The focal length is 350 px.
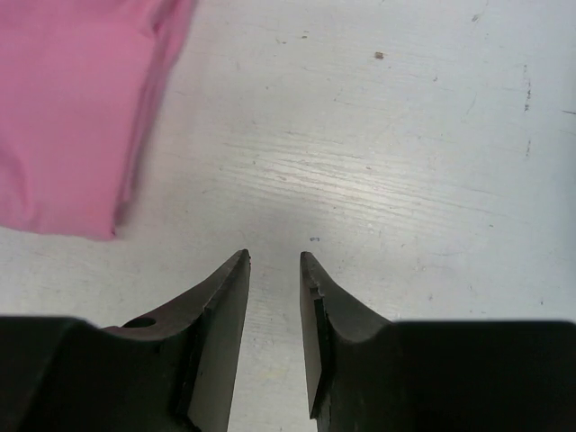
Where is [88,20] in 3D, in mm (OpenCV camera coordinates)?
(-146, -147, 255)

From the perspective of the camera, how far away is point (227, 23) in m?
0.254

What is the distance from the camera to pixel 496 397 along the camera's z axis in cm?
3.1

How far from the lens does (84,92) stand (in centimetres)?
25.8

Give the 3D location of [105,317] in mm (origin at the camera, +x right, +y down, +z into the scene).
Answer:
(-139, 73, 267)

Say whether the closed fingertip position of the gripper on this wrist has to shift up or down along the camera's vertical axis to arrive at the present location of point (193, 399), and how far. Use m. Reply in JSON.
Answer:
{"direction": "down", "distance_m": 0.018}

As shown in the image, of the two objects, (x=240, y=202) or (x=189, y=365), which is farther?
(x=240, y=202)

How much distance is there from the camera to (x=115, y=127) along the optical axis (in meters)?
0.257

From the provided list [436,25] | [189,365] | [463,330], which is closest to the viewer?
[463,330]

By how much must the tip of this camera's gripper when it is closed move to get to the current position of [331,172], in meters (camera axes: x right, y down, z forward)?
(0.038, -0.052, 0.108)

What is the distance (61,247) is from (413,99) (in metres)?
0.284

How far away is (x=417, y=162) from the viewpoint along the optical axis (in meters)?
0.256

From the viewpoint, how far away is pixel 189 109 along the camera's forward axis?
258 mm

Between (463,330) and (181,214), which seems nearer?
(463,330)

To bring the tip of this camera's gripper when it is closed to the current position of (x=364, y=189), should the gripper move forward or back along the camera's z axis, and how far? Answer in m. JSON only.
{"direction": "forward", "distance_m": 0.109}

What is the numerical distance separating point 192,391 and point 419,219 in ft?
0.741

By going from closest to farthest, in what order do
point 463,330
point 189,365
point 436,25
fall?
point 463,330 < point 189,365 < point 436,25

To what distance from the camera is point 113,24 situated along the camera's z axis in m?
0.254

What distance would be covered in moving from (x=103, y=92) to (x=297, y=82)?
0.144 metres

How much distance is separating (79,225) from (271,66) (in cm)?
18.3

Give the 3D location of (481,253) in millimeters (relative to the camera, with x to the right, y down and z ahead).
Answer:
(143, 24, 258)

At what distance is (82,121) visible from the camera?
0.258 meters

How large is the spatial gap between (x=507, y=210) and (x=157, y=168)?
259 mm

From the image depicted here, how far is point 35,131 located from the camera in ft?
0.848

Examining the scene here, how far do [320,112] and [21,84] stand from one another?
0.734 feet

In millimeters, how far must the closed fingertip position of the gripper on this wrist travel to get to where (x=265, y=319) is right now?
129

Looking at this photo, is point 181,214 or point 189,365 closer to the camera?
point 189,365
